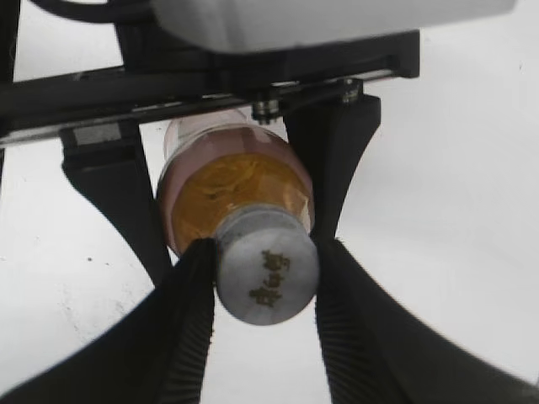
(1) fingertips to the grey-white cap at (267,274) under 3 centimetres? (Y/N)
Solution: Y
